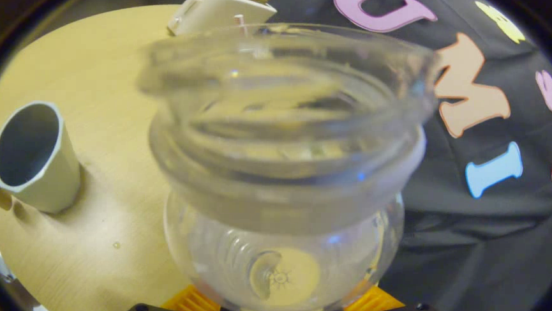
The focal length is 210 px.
what is distance of the spot at pixel [134, 267] to the camera
a. 0.096 meters b. 0.029 meters c. 0.053 meters d. 0.175 meters
Answer:
d
Seen from the camera, which is farther off, the spot at pixel [120, 255] or the spot at pixel [411, 266]?
a. the spot at pixel [411, 266] b. the spot at pixel [120, 255]
Answer:
a
What's farther from the viewpoint: the spot at pixel [423, 230] or the spot at pixel [131, 161]?
a. the spot at pixel [423, 230] b. the spot at pixel [131, 161]
Answer:
a
